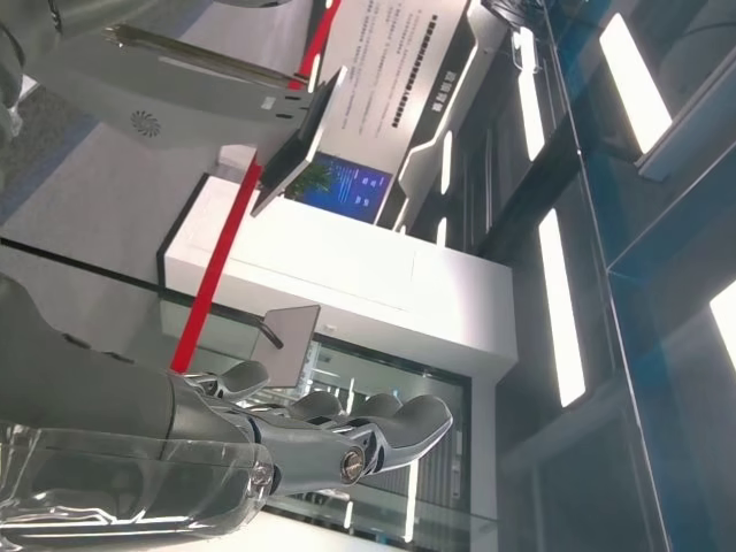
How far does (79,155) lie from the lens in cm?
206.2

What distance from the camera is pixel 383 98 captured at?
264.92 inches

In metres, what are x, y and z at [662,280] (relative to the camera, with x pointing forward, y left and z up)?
(2.483, -1.417, -0.020)

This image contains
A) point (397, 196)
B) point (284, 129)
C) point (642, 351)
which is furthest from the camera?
point (397, 196)

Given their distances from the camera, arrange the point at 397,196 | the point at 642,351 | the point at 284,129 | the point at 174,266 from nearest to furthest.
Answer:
1. the point at 284,129
2. the point at 642,351
3. the point at 174,266
4. the point at 397,196

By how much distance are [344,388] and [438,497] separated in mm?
1038

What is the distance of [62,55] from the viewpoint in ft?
4.611

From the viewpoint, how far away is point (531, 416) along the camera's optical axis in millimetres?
3252

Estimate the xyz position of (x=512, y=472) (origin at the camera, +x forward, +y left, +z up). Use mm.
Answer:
(3294, -941, -1286)

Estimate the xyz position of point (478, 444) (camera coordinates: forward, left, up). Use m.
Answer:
(3.592, -0.790, -1.208)

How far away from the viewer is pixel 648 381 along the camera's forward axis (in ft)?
7.494

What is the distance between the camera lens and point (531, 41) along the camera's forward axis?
4331mm

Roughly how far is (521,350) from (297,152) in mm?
2718

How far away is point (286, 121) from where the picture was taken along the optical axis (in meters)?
1.419

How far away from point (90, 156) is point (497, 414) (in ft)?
10.206

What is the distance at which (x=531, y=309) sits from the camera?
357.6 cm

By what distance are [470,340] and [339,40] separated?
4.859m

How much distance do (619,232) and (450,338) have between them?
1.312 meters

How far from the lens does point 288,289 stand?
3.520m

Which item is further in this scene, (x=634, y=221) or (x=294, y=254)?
(x=294, y=254)

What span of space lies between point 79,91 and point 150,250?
1.813 meters

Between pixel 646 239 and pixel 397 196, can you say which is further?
pixel 397 196

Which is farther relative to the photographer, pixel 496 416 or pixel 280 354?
pixel 496 416
